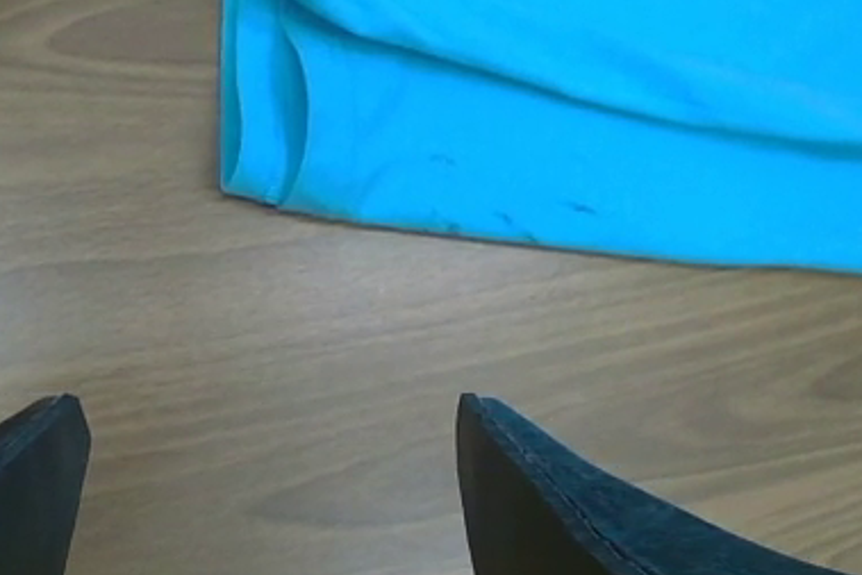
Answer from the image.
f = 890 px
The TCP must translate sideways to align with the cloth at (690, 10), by 14.6 cm right.
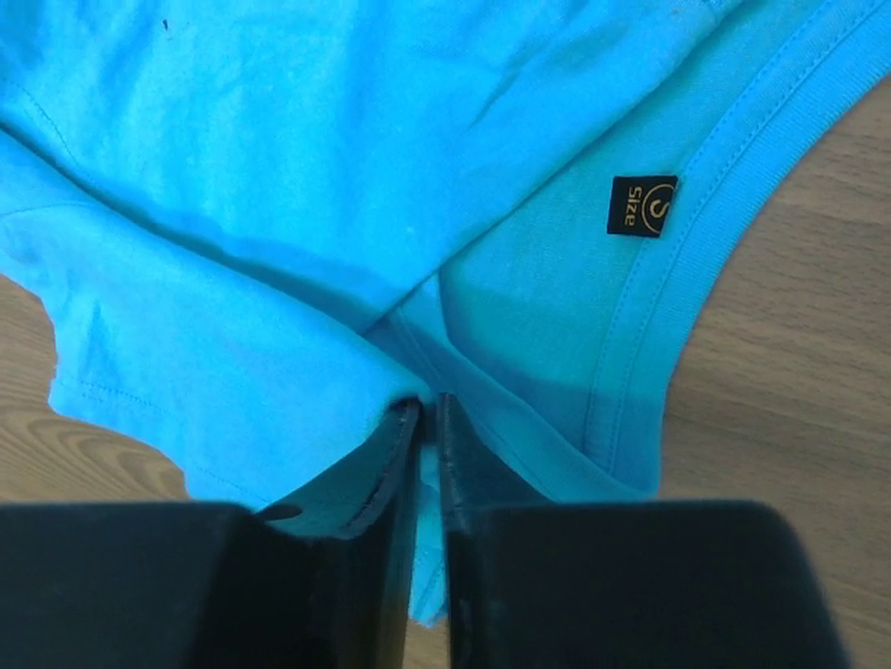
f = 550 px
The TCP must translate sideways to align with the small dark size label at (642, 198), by 5.8 cm right.
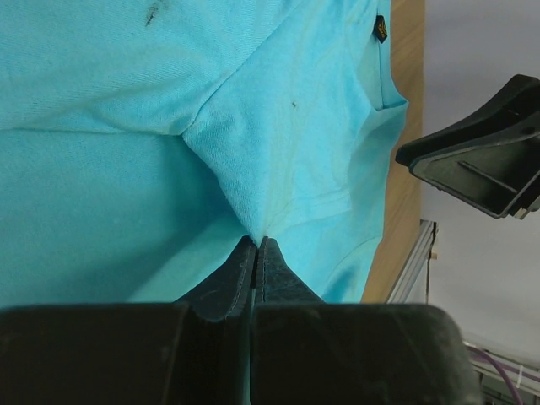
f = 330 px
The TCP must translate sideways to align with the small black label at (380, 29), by 9.5 cm right.
